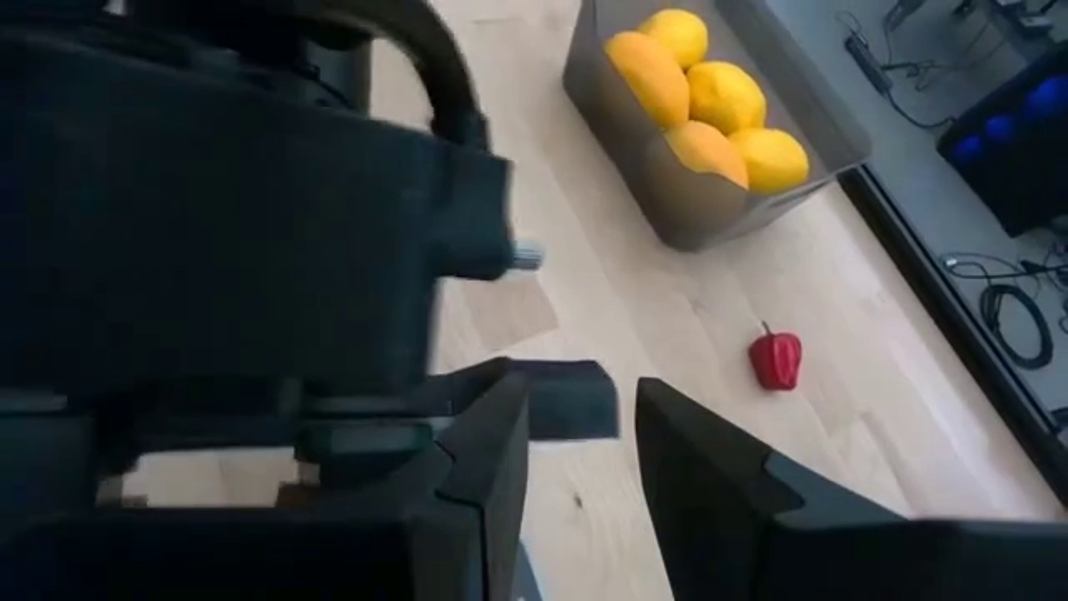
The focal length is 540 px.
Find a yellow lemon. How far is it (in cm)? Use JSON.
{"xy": [728, 102], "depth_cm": 38.6}
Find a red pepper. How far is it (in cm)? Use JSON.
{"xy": [776, 348], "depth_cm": 34.5}
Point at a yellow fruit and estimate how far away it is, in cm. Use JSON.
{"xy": [643, 60], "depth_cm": 36.2}
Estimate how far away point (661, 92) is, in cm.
36.3
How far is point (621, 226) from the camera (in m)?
0.37
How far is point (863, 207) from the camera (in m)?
0.45
